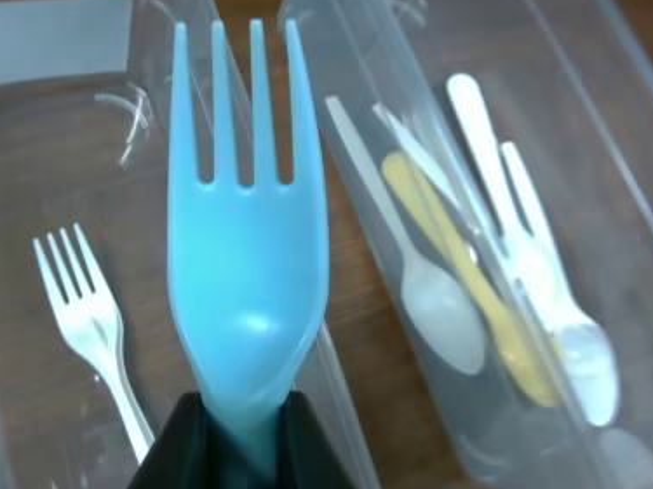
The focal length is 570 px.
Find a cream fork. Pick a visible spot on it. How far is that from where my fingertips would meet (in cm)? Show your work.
Where the fingertips would meet: at (242, 421), depth ≈ 9.5 cm
Cream fork: at (86, 312), depth ≈ 26.0 cm
Ahead = object depth − fingertip depth = 26.0 − 9.5 = 16.5 cm
Right of the fingertips ≈ -7.4 cm
Down from the fingertips ≈ 0.8 cm
Straight-line distance = √(ahead² + right² + down²) = √(16.5² + (-7.4)² + 0.8²) = 18.1 cm
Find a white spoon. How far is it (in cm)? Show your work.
Position in the image: (585, 348)
Edges: (451, 78), (615, 415)
Apparent size = √((615 − 451)² + (415 − 78)²) = 375 px
Real size ≈ 21.3 cm
Distance from the camera = focal length × real size / apparent size = 570 × 21.3 / 375 = 32.4 cm
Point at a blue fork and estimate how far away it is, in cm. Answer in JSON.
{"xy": [249, 230], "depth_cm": 9.2}
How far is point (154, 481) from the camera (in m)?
0.064
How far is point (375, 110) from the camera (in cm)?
33.2
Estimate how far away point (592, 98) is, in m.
0.296
